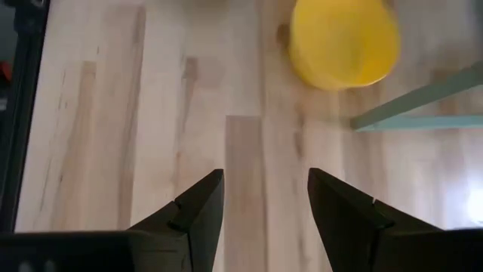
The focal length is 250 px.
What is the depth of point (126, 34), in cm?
26.2
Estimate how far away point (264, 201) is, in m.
0.252
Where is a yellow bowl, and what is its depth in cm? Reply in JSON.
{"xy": [344, 47], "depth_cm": 29.8}
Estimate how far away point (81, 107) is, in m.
0.241
